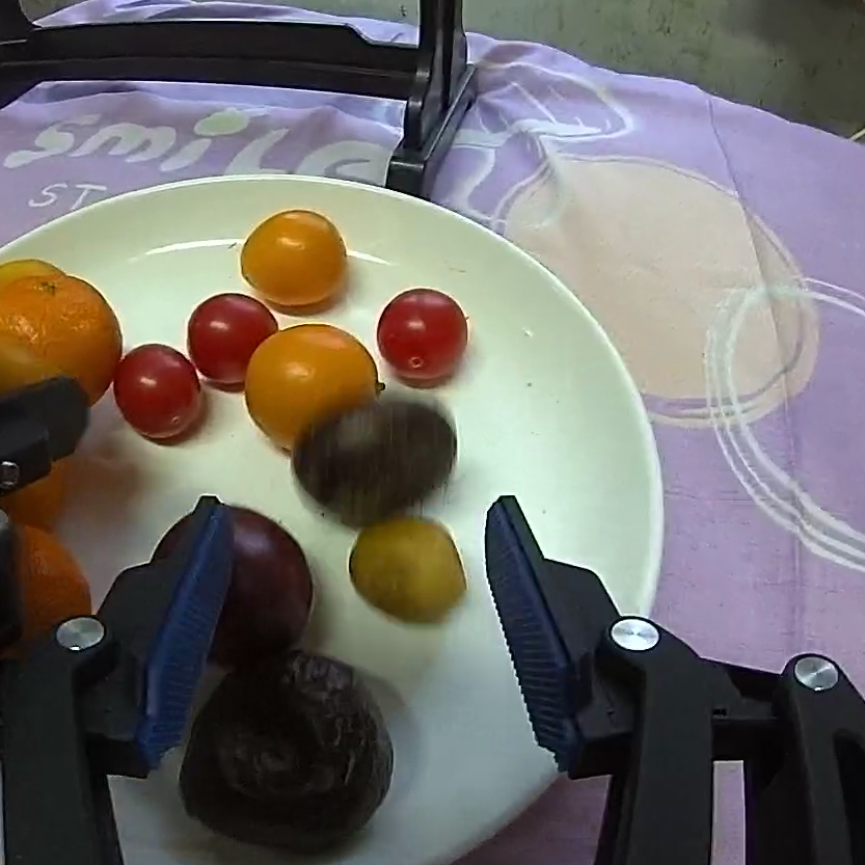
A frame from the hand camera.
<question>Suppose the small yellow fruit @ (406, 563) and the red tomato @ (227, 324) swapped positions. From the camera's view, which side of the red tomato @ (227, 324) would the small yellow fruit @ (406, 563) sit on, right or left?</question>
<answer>Left.</answer>
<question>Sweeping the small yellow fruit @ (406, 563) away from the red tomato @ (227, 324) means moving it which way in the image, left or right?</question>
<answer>Right.</answer>
